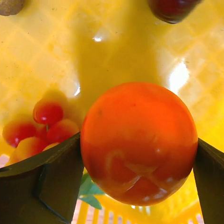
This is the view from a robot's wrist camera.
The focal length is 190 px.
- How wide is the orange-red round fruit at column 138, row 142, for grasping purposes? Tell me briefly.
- Roughly 7.4 cm.
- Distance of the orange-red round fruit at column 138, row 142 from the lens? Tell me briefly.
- The camera is 10.2 cm from the orange-red round fruit at column 138, row 142.
